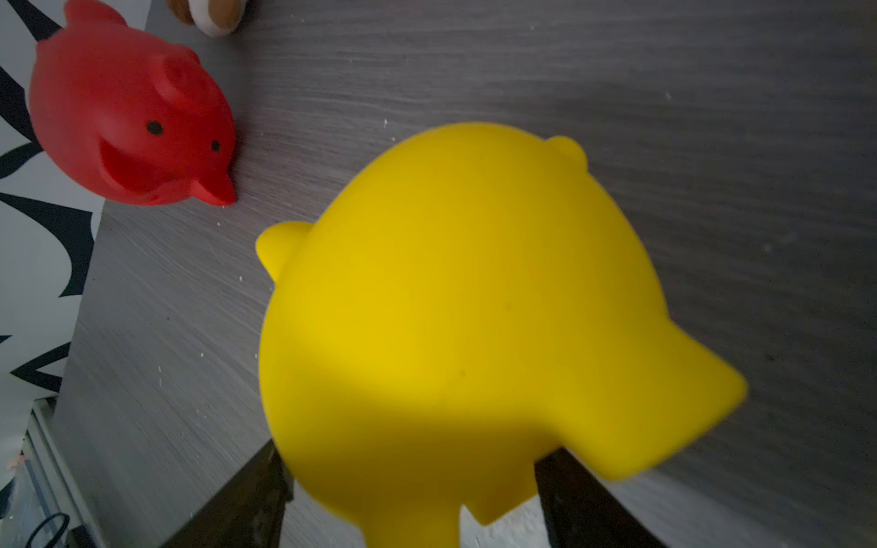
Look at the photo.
Please find the distance between the yellow pig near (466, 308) and the gripper's fingertips. Reply in plain English.
Answer:
The distance separating the yellow pig from the fingertips is 56 millimeters.
